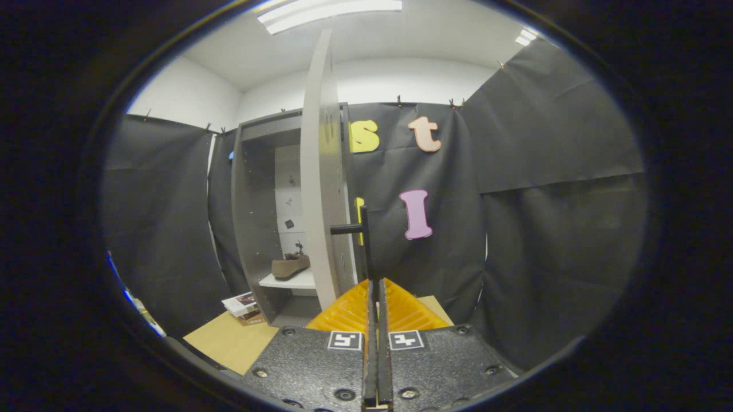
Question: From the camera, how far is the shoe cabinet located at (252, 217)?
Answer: 22.6 inches or so.

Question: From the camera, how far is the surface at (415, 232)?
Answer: 42.6 inches or so.

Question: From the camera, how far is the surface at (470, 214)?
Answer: 41.9 inches or so.

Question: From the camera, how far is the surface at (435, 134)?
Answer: 42.8 inches or so.

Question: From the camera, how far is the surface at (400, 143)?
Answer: 43.3 inches or so.

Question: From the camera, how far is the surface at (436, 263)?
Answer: 42.9 inches or so.

